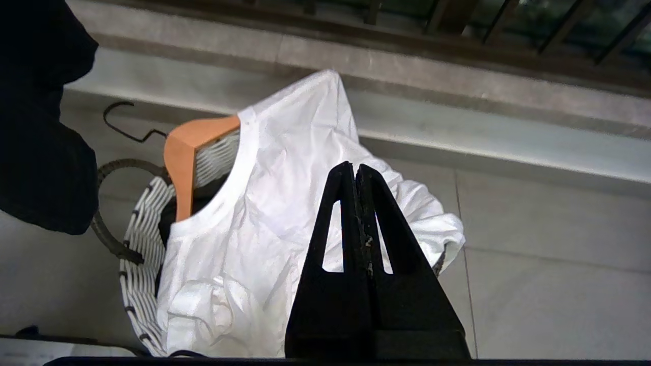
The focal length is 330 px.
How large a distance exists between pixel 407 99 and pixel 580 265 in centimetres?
65.4

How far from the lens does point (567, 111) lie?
698mm

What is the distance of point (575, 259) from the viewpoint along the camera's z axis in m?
0.864

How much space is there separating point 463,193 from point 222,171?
68.2 cm

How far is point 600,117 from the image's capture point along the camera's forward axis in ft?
2.291

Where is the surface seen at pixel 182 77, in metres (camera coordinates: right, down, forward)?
(-0.338, -0.256, 0.777)

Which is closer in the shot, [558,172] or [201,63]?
[201,63]

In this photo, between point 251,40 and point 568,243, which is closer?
point 251,40

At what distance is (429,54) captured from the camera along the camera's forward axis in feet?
2.358

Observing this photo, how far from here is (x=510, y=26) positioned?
27.67 inches

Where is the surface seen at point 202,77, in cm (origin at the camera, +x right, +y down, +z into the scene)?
(-28.7, -25.3, 77.1)

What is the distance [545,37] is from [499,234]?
0.489m

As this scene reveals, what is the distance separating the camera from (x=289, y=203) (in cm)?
48.1

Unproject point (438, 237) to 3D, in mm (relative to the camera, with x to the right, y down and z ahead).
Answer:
(126, 58, 363)

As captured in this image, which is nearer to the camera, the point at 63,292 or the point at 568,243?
the point at 63,292

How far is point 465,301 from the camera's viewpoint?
803 mm

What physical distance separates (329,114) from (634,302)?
3.072 ft

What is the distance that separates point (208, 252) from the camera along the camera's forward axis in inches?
17.05

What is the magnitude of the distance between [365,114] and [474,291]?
523 millimetres

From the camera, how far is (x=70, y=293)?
0.665 m

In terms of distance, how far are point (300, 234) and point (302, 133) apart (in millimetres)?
166
